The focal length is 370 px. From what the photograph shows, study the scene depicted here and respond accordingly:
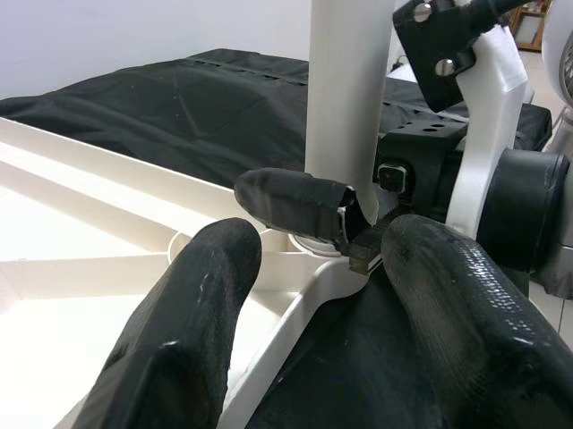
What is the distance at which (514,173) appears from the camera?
0.407 ft

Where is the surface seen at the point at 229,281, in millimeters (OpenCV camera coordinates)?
(-12, 14, 74)

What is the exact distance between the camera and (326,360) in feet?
0.642

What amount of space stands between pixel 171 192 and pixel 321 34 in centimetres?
15.0

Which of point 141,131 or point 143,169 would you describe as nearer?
point 143,169

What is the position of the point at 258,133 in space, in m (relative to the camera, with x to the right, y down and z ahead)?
(-0.036, -0.095, 0.427)

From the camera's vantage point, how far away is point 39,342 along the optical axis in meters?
0.176

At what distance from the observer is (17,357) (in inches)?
6.68

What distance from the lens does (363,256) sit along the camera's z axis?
0.442ft

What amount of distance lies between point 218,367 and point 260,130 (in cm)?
39.1

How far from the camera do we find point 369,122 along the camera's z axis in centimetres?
16.1

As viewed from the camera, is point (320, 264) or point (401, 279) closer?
point (401, 279)

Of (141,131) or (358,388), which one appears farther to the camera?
(141,131)

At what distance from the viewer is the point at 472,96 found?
0.400ft

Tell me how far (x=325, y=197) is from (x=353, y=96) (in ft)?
0.178

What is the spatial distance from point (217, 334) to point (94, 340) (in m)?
0.147

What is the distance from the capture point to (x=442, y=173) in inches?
5.48

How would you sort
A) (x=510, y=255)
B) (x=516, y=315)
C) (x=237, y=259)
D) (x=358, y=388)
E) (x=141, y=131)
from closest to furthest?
(x=516, y=315) → (x=237, y=259) → (x=510, y=255) → (x=358, y=388) → (x=141, y=131)

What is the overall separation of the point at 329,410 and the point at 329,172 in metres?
0.115

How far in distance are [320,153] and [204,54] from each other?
2.195 feet

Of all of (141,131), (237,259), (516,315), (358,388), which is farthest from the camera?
(141,131)

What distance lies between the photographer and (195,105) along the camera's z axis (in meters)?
0.489

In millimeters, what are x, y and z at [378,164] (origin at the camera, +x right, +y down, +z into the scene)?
(41, -23, 167)
